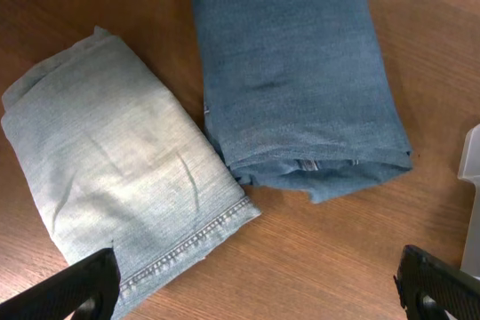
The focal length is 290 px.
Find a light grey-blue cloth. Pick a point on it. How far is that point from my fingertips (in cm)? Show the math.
Where the fingertips would meet: at (258, 263), depth ~ 9.5 cm
Light grey-blue cloth: at (137, 191), depth ~ 26.6 cm
Forward = object depth - fingertip depth = 26.6 - 9.5 = 17.1 cm
Right of the fingertips ~ -11.4 cm
Down from the fingertips ~ -0.5 cm
Distance = sqrt(forward**2 + right**2 + down**2) = sqrt(17.1**2 + (-11.4)**2 + (-0.5)**2) = 20.6 cm
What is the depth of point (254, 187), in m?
0.310
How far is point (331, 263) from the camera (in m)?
0.297
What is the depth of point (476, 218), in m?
0.282
